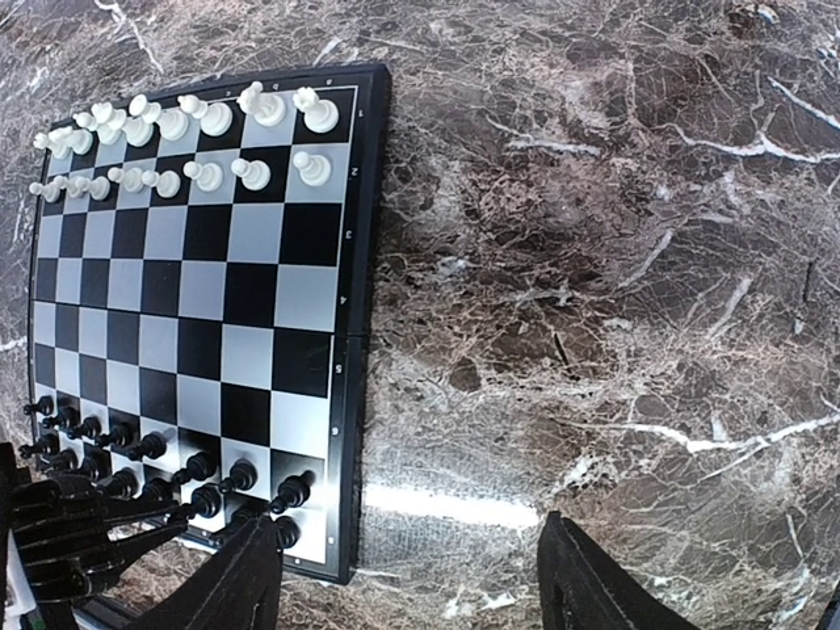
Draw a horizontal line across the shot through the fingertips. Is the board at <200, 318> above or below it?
above
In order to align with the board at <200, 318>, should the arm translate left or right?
left
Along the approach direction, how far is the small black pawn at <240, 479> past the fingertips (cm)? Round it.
10 centimetres
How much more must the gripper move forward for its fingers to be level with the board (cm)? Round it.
14 centimetres
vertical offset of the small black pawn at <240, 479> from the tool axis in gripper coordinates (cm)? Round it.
down 9 centimetres
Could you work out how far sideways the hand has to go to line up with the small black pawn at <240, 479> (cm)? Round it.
left 9 centimetres
